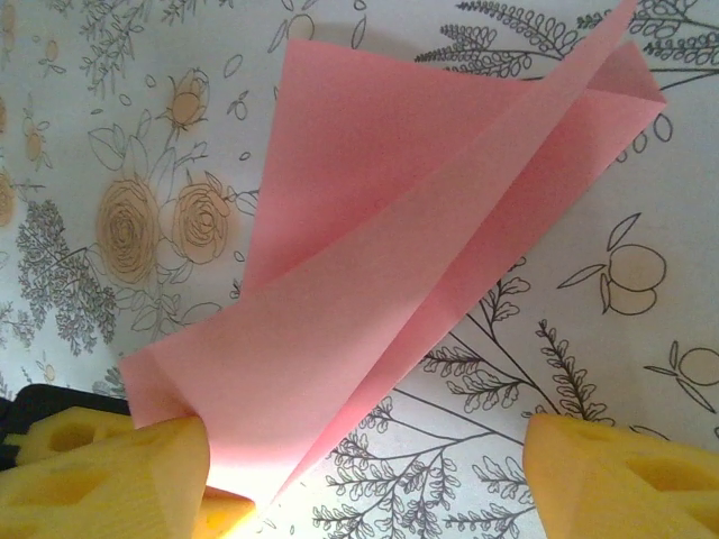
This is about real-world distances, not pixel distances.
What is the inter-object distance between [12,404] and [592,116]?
6.11 inches

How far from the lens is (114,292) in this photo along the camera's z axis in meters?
0.170

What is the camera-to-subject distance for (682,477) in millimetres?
69

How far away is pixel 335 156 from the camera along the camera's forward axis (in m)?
0.112

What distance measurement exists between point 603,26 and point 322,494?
0.130 m

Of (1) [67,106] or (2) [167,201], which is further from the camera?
(1) [67,106]

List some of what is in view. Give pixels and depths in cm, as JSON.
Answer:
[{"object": "paper plane", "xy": [448, 236], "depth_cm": 8.8}]

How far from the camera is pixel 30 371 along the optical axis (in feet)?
0.690

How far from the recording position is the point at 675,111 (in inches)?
3.04

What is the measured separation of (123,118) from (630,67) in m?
0.159

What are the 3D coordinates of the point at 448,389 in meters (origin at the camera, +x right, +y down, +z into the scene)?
(0.020, 0.028, 0.102)

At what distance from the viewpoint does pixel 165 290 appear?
6.04 inches

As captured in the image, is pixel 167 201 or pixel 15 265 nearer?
pixel 167 201

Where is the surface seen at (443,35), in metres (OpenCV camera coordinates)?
(0.018, -0.052, 0.097)

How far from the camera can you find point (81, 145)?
6.88 inches

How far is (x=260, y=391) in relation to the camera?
98 millimetres

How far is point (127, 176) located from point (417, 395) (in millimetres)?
131

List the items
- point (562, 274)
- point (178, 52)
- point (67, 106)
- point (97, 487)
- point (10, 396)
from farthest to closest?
point (10, 396)
point (67, 106)
point (178, 52)
point (562, 274)
point (97, 487)
